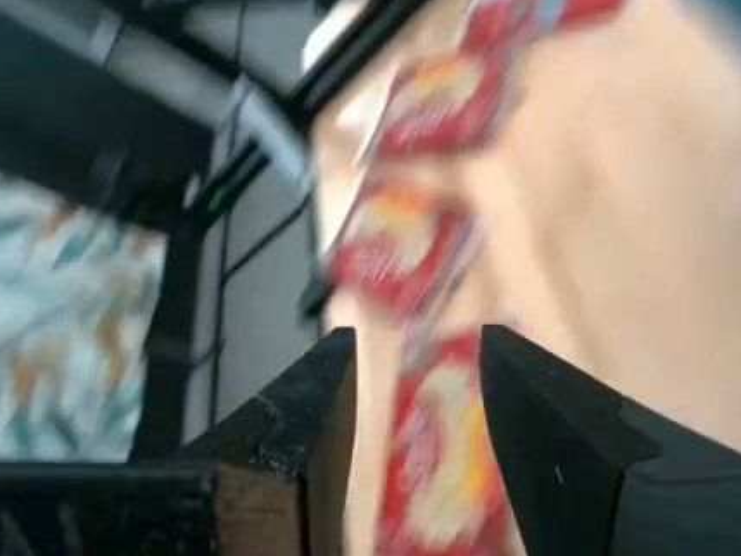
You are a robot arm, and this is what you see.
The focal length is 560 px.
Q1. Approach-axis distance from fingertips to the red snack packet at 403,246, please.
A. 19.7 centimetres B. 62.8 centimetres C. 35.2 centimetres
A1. C.

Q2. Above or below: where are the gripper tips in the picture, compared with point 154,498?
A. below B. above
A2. B.

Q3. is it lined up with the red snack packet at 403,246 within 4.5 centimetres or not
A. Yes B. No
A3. B.

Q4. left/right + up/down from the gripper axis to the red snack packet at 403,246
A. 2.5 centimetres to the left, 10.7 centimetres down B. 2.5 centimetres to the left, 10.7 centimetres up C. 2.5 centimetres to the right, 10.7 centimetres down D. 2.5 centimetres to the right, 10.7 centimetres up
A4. C.

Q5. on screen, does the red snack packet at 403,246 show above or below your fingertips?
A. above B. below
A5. A.

